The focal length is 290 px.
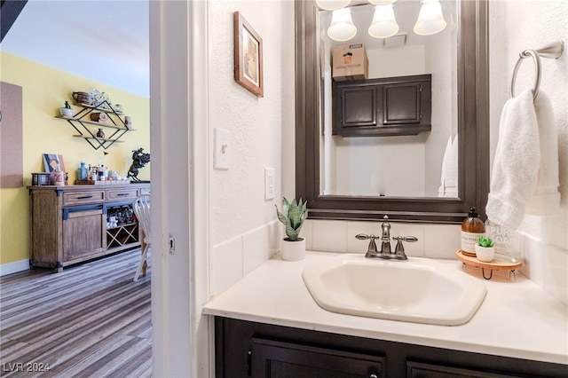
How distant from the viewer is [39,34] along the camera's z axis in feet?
8.85

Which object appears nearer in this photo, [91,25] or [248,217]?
[248,217]

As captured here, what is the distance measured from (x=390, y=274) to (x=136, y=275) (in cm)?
275

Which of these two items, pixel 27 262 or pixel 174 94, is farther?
pixel 27 262

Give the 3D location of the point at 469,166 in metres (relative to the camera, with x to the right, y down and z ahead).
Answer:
(0.68, -0.08, 1.08)

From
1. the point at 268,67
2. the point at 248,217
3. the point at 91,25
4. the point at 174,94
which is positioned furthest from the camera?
the point at 91,25

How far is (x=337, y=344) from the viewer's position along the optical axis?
24.9 inches

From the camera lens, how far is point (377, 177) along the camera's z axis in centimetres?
121

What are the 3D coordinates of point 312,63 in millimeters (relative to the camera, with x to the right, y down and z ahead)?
(124, -538, 1256)

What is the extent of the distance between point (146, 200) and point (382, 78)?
9.30 feet

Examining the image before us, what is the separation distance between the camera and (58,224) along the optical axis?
10.3ft

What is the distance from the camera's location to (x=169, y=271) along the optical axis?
2.20 feet

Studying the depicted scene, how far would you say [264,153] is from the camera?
1.08 metres

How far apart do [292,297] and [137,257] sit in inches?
146

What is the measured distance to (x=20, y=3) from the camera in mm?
1450

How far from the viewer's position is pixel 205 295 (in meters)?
0.70

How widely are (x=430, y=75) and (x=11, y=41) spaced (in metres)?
3.70

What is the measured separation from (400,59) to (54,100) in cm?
404

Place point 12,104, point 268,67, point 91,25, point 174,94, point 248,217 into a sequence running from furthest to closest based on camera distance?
point 12,104 > point 91,25 > point 268,67 > point 248,217 > point 174,94

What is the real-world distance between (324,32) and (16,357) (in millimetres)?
2429

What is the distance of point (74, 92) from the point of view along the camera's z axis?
3740mm

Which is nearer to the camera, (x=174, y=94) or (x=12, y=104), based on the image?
(x=174, y=94)

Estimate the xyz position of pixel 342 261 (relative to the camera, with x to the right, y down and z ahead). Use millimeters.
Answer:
(204, 254, 1028)
